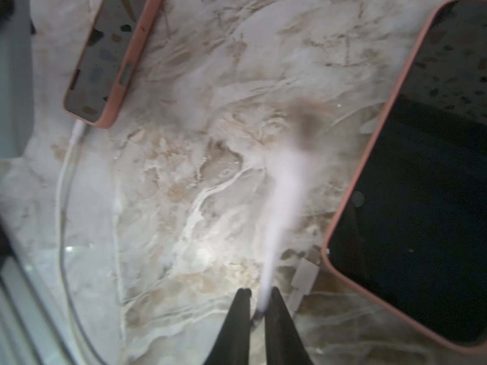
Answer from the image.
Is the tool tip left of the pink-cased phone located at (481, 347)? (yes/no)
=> Yes
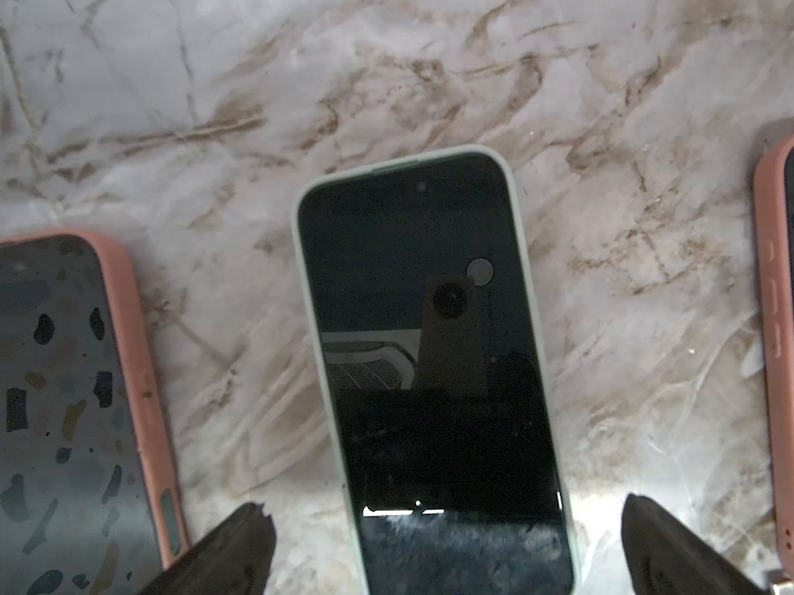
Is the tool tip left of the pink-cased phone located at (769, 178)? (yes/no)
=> Yes
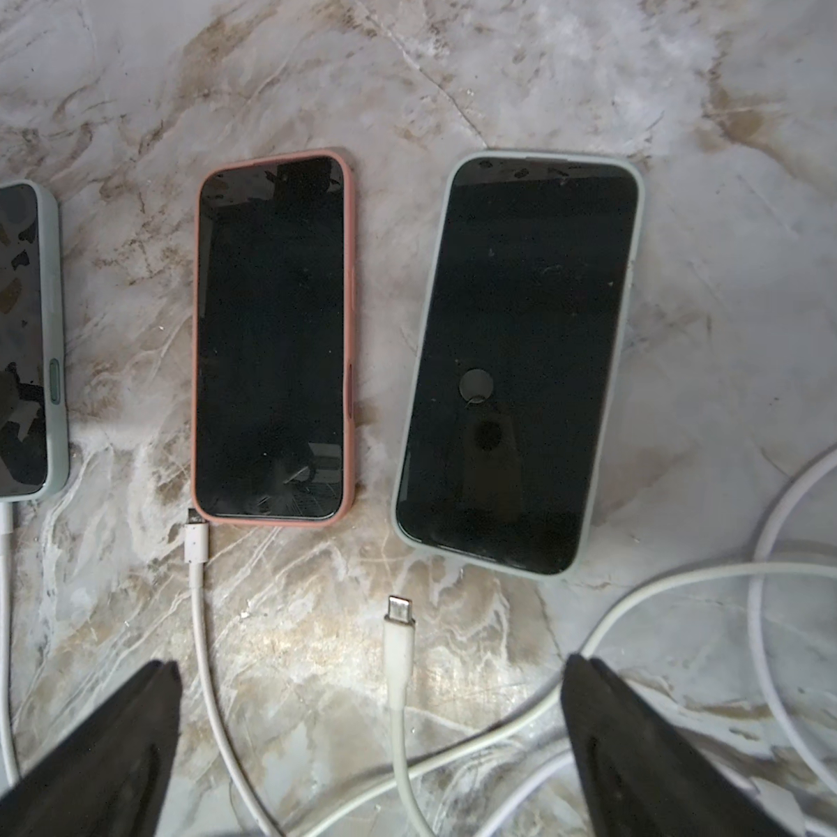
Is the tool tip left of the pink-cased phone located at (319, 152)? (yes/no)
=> No
